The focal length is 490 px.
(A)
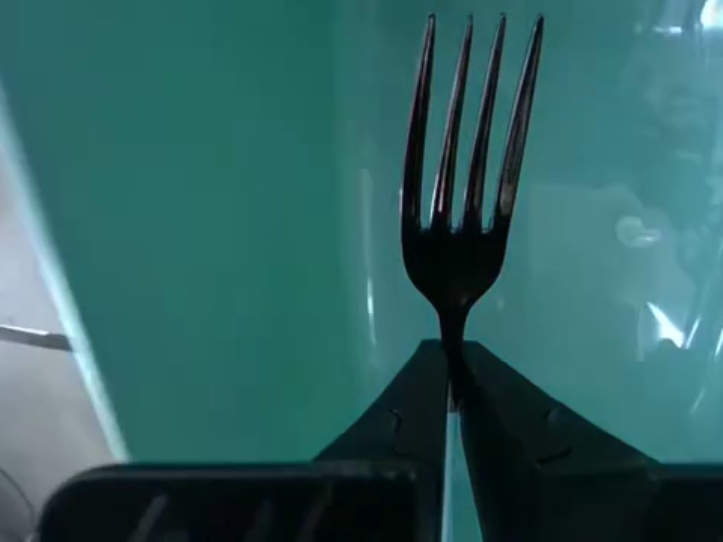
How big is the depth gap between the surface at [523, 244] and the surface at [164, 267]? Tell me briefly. It's 6.0 cm deeper.
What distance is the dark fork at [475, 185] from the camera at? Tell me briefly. It's 9.9 cm away.
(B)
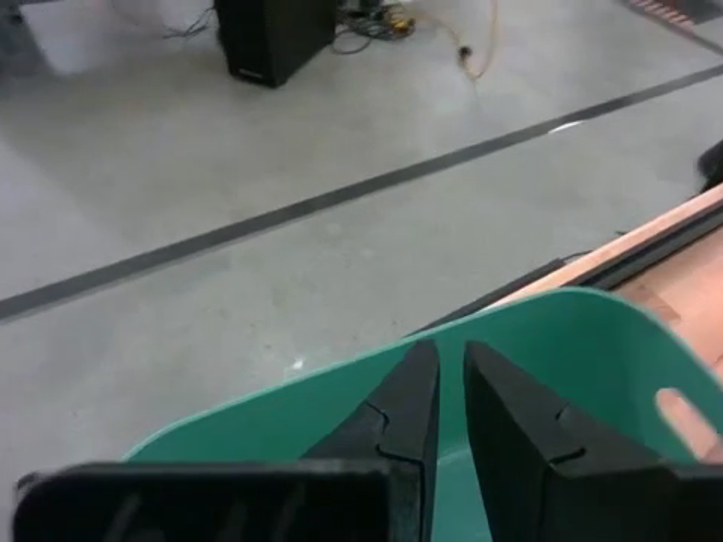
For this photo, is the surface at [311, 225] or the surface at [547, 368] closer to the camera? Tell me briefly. That's the surface at [547, 368].
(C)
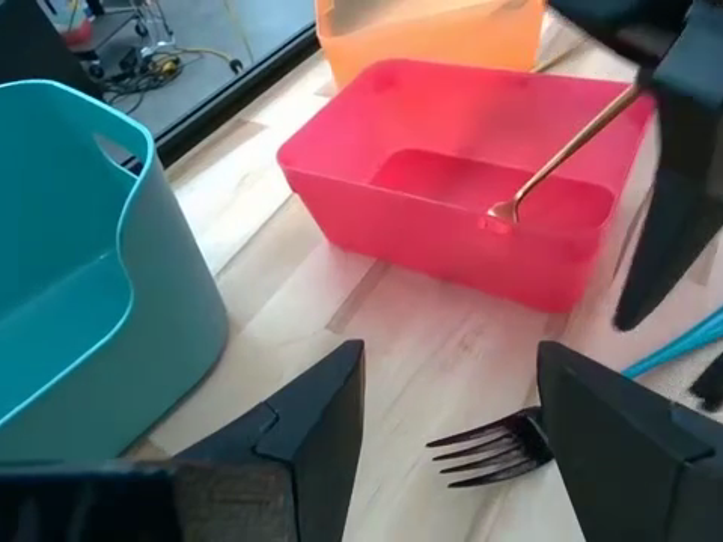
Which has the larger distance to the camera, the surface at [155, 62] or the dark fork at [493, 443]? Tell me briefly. The surface at [155, 62] is the farther one.
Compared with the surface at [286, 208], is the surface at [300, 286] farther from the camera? no
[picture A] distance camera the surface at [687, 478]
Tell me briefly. 3.2 cm or so.
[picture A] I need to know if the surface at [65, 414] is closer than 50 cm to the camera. yes
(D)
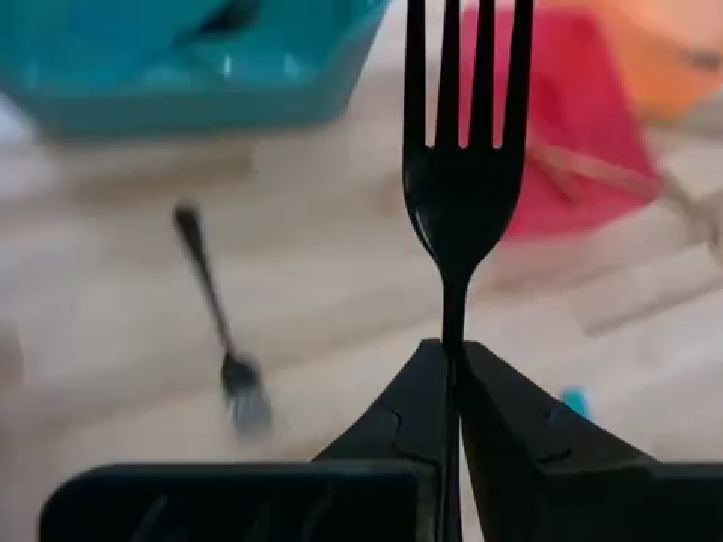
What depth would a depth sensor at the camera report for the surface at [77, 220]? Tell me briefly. Roughly 35.1 cm from the viewpoint.
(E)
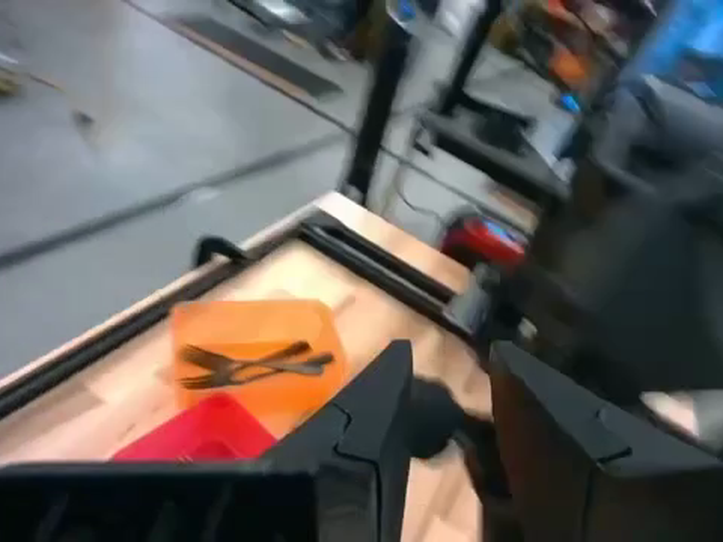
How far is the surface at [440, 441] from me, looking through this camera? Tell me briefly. I'd estimate 24.1 cm.
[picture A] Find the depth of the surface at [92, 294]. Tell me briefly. Maybe 11.4 cm.
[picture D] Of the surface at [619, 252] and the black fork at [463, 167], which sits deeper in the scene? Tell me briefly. The surface at [619, 252] is the farther one.
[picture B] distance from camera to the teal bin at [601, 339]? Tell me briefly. 25.7 cm from the camera.
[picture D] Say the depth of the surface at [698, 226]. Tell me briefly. Around 41.3 cm.
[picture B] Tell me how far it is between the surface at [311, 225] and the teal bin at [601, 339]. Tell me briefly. ~146.6 cm
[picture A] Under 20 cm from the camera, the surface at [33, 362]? no
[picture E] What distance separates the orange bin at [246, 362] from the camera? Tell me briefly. About 61.7 cm.
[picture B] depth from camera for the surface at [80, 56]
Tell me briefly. The camera is 248.6 cm from the surface at [80, 56].
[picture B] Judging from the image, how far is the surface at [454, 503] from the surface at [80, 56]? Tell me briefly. Estimated: 286.1 cm.
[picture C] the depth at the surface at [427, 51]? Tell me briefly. Roughly 39.5 cm.
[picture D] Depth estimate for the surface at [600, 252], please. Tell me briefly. Somewhere near 39.2 cm.
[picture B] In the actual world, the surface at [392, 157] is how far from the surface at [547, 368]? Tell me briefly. ~172.1 cm
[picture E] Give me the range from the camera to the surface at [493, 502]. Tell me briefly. The camera is 23.9 cm from the surface at [493, 502].
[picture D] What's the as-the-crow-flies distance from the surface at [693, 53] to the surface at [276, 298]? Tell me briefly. Around 45.1 cm.
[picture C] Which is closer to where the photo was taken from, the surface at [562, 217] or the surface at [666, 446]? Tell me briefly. The surface at [666, 446] is nearer the lens.
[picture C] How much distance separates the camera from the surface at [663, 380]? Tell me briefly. Depth: 21.4 cm.
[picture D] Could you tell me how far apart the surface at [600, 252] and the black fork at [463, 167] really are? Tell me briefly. approx 34.2 cm
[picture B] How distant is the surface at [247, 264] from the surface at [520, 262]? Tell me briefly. Estimated: 86.8 cm.
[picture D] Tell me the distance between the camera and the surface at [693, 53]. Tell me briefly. The depth is 43.9 cm.
